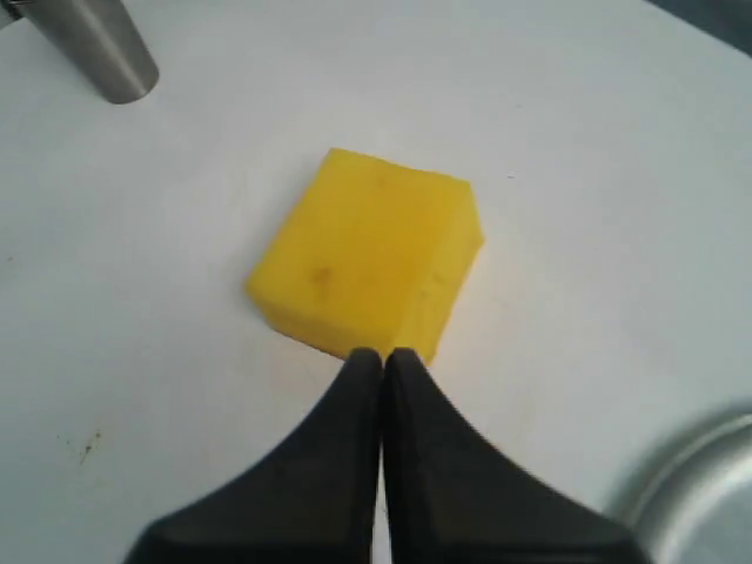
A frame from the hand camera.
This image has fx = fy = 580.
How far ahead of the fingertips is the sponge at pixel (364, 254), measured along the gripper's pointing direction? approx. 21 cm
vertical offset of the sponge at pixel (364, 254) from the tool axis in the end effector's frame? 4 cm down
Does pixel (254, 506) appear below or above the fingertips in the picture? below
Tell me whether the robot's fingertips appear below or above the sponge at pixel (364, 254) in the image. below
